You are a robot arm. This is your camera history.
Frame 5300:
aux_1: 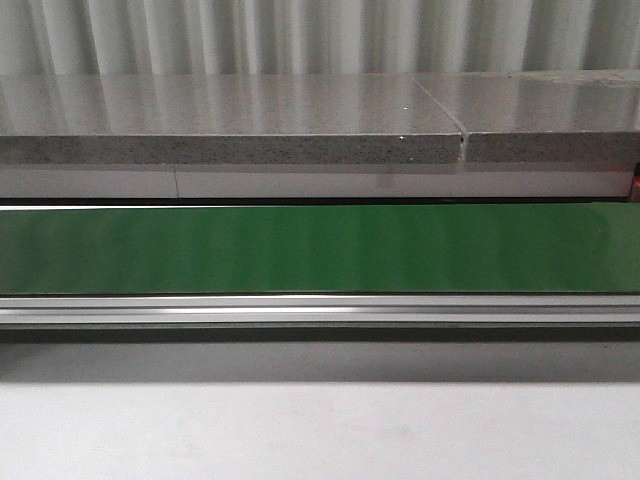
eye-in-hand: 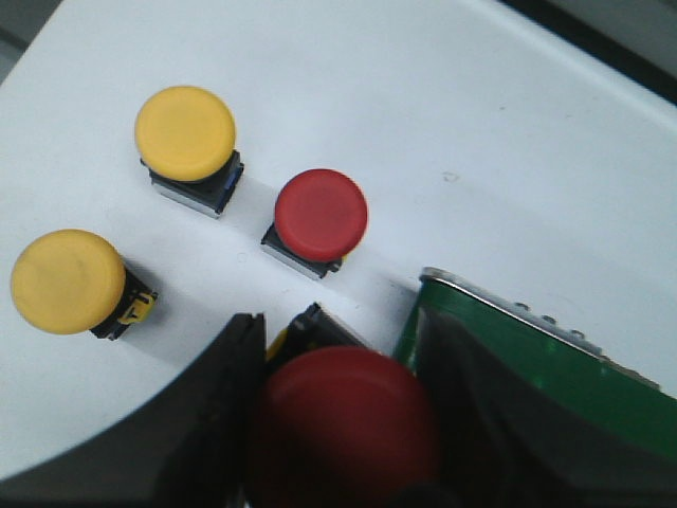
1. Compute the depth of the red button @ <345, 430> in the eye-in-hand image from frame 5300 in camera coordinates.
97 mm.
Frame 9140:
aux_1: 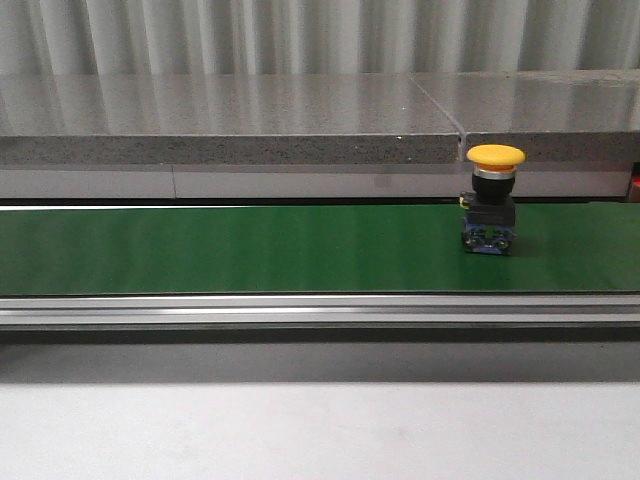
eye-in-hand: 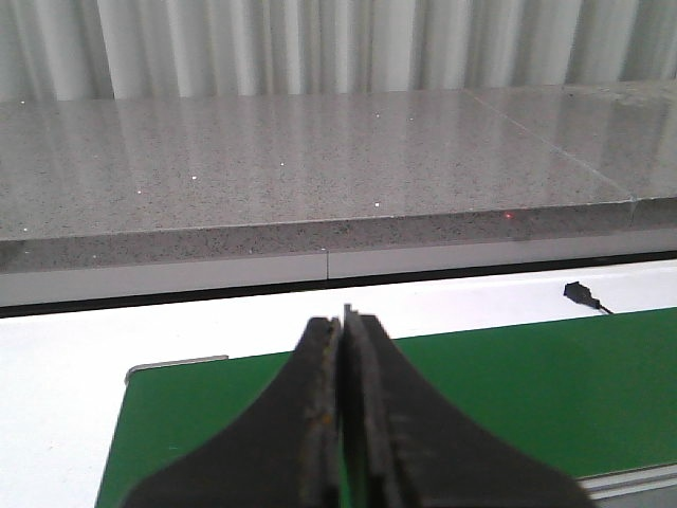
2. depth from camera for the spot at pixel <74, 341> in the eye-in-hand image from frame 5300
254 mm.
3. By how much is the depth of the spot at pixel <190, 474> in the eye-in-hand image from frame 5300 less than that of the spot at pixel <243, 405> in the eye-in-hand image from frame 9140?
311 mm.
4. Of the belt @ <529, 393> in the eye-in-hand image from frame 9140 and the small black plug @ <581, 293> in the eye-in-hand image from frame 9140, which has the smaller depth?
The belt.
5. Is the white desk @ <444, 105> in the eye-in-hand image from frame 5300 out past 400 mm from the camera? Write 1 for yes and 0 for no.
0
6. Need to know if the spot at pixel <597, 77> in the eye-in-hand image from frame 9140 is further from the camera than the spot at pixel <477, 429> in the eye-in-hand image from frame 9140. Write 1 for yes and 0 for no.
1
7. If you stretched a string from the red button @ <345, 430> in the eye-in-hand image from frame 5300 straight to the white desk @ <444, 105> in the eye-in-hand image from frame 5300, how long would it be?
250 mm.
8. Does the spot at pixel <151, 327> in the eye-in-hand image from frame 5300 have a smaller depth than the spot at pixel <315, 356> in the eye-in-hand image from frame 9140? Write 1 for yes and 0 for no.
0
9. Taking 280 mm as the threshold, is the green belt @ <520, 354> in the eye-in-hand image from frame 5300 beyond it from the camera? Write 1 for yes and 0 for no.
0
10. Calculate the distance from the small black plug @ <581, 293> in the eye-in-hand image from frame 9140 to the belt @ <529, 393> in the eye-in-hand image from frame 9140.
265 mm.
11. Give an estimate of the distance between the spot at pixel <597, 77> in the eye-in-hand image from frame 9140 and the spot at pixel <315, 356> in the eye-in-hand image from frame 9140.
1308 mm.
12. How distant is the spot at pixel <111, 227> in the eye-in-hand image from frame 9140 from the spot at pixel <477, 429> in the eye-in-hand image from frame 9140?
568 mm.
